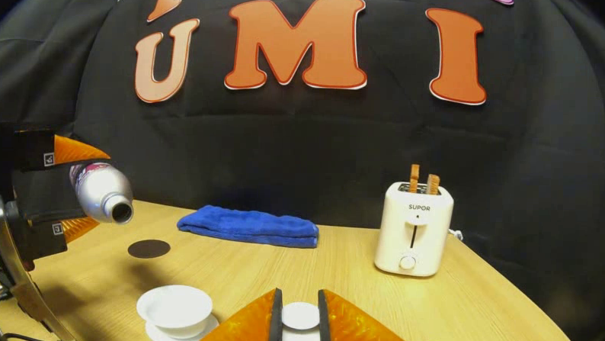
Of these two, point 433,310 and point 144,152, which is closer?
point 433,310

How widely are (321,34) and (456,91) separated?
0.355 m

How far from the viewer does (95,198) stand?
16.3 centimetres

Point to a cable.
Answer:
[31, 339]

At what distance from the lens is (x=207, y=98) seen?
61.3 cm

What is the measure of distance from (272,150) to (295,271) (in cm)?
34.2

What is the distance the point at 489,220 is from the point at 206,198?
837 mm

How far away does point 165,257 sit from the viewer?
0.403 metres

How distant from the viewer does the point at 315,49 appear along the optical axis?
523mm

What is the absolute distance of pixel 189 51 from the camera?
59.3 centimetres

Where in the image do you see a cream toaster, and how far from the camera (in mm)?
(414, 229), 354 mm

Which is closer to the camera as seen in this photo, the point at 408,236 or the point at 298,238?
the point at 408,236

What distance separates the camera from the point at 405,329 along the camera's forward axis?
229 mm

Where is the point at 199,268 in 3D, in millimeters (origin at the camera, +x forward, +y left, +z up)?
(381, 188, -201)

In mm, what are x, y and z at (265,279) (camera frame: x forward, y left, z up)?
(373, 62, -210)

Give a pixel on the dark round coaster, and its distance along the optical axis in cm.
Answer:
(148,249), 41.8 cm

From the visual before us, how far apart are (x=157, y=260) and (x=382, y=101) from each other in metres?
0.618

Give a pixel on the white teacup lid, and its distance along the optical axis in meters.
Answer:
[301,334], 0.096 meters

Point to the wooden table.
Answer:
[477, 316]

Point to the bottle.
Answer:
(100, 193)

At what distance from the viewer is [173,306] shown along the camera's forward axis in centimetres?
19.4

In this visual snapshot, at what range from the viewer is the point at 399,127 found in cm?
53.1
